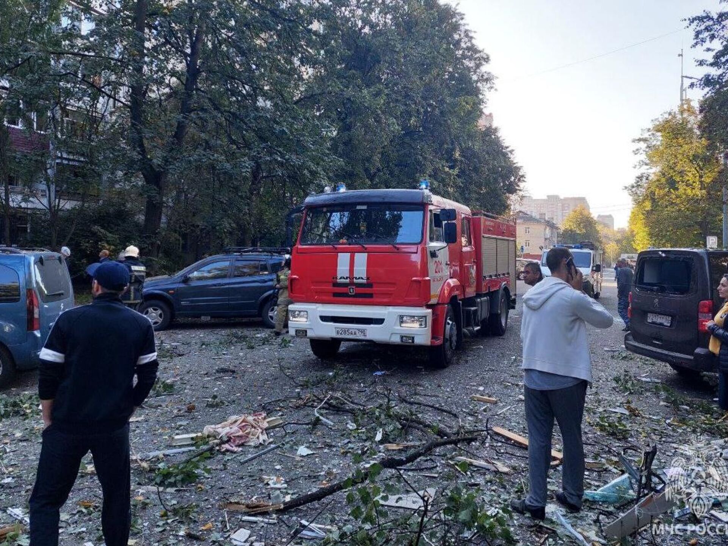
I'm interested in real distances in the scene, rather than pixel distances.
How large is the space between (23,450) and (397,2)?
25050 millimetres

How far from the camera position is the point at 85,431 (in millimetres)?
3082

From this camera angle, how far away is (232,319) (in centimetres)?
1525

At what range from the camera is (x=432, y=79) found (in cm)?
2595

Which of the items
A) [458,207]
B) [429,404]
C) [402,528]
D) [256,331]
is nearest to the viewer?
[402,528]

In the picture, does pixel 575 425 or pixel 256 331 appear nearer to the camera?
pixel 575 425

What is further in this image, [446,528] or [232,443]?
[232,443]

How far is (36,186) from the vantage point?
66.4 feet

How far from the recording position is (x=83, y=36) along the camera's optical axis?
15.5m

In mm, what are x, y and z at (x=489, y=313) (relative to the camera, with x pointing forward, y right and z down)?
(12523, 2849, 927)

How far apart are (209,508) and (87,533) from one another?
82 centimetres

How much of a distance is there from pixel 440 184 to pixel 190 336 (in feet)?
54.1

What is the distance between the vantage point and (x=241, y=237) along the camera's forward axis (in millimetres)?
24766

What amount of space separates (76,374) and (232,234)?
21.1 meters

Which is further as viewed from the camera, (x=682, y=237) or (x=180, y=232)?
(x=682, y=237)

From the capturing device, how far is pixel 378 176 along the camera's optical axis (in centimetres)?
2512

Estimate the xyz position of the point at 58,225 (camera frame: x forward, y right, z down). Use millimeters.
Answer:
(20906, -11579, -1806)

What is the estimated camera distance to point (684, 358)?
7.49m

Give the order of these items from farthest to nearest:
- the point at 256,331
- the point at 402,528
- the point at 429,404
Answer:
the point at 256,331 > the point at 429,404 > the point at 402,528

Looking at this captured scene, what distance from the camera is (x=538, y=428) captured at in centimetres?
397

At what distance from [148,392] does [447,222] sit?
595cm

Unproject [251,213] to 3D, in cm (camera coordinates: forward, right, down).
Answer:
(2067, -421, -224)

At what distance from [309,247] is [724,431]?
585cm
